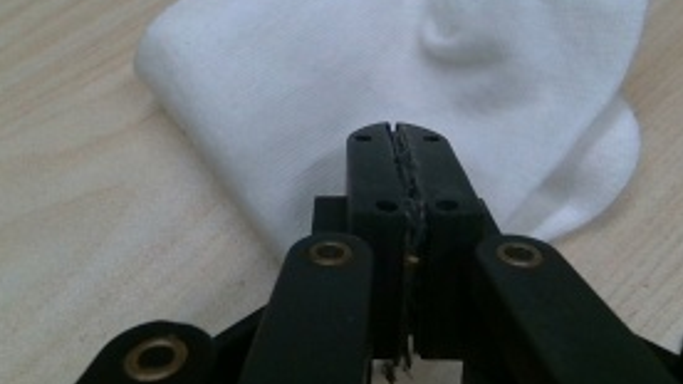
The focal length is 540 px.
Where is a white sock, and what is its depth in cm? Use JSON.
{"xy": [436, 8], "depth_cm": 9.9}
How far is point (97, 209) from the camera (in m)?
0.118
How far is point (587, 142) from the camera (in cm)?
9.5
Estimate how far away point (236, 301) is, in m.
0.109
